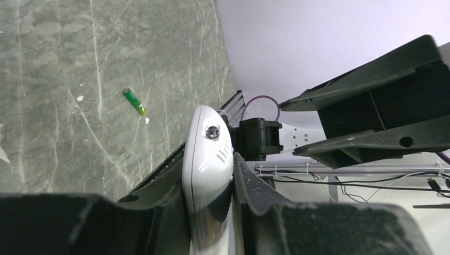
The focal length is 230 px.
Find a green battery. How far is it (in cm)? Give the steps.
Position in the image: (128, 94)
Edges: (124, 90), (145, 113)
Size in the image = sqrt((145 - 124)**2 + (113 - 90)**2) = 31 px
Actual size ~ 4.3 cm
Distance from the camera = focal length * actual size / size in the image = 230 * 4.3 / 31 = 31.9 cm
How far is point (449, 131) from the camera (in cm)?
15.8
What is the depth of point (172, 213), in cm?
7.5
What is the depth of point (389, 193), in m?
0.802
